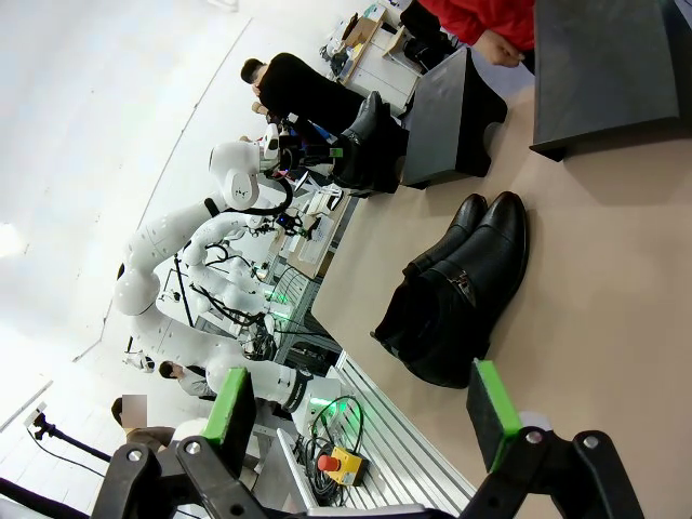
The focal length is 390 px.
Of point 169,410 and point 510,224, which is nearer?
point 510,224

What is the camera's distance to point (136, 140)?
391.1 cm

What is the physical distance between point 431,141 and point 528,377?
1.568 feet

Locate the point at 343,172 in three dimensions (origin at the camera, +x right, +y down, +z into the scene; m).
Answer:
(-0.010, -0.251, 1.018)

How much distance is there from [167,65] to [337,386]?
4.292 m

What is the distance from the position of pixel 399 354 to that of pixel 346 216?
5.357ft

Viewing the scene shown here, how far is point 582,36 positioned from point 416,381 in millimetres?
525

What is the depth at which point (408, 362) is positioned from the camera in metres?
0.453

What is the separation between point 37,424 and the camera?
20.00 inches

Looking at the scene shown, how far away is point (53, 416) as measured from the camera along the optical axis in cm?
266.8

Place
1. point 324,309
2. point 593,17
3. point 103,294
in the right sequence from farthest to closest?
point 103,294 > point 324,309 > point 593,17

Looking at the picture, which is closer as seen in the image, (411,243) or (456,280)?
(456,280)

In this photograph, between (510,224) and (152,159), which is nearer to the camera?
(510,224)

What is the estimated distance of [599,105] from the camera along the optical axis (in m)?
0.324

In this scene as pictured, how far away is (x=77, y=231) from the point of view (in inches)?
153.26

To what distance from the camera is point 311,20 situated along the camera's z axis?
4114mm

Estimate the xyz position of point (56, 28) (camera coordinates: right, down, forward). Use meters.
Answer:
(-3.467, -2.847, 3.080)

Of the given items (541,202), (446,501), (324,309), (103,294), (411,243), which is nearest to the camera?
(541,202)

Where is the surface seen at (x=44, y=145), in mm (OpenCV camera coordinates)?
(-3552, -1430, 3463)

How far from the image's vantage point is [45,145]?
347.0 cm

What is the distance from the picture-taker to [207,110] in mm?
4111

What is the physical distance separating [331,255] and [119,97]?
3.531 meters

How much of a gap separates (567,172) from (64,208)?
195.26 inches
